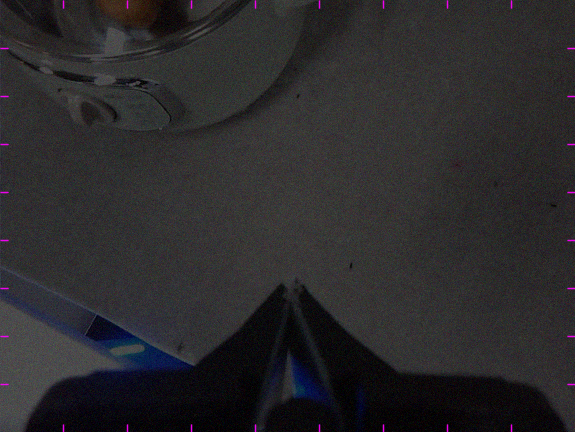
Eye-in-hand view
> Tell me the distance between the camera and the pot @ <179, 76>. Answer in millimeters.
It's 277 millimetres away.
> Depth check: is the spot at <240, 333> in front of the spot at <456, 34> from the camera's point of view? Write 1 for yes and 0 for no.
1
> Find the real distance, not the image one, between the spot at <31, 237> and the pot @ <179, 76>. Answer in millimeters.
I get 222 millimetres.
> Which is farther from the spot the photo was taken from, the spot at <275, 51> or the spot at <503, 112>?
I think the spot at <503, 112>.
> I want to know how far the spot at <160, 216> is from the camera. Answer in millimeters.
I'd estimate 375 millimetres.
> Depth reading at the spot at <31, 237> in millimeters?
I'd say 374 millimetres.
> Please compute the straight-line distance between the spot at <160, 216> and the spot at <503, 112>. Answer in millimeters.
They're about 334 millimetres apart.
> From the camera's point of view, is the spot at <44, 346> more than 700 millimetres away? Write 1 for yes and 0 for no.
0
